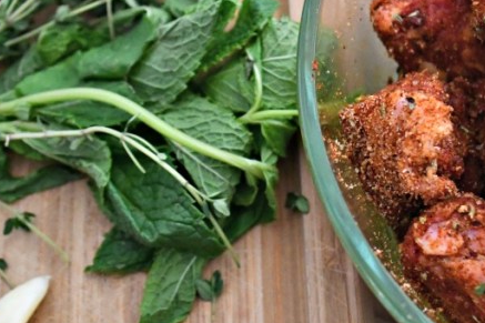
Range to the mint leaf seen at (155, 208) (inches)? about 12.7 in
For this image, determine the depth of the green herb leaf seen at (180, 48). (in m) about 0.328 m
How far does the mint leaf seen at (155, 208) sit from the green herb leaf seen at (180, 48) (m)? about 0.044 m
